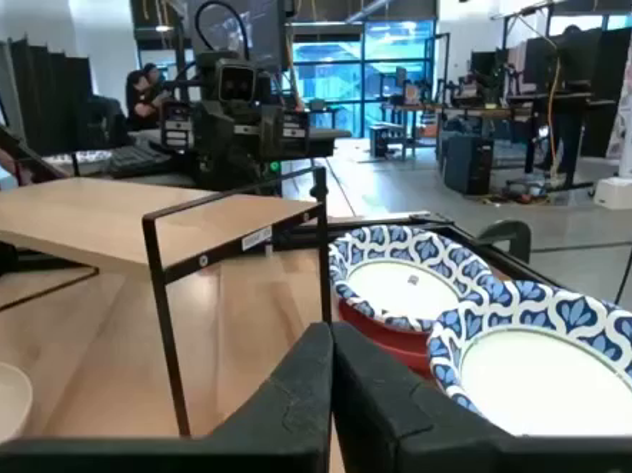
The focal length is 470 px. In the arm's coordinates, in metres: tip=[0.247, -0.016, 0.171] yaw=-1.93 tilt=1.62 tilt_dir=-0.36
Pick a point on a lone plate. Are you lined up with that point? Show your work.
Lone plate: pixel (571, 375)
Spot straight below the gripper: below the image
Error right in the image ≈ 0.203 m
Error up in the image ≈ 0.214 m
Image right, in the arm's axes = (cos(yaw), sin(yaw)) = (cos(-1.93), sin(-1.93)) = (-0.352, -0.936)
Image up, in the arm's axes = (-sin(yaw), cos(yaw)) = (0.936, -0.352)
Move = error right × image right + error up × image up = 0.203 × (-0.352, -0.936) + 0.214 × (0.936, -0.352) = (0.129, -0.265) m
New position = tip + move = (0.247, -0.016) + (0.129, -0.265) = (0.376, -0.281) m
Distance to move = √(0.129² + (-0.265)²) = 0.295 m
Lined up (within 0.02 m)? 0.295 ≥ 0.02, so no
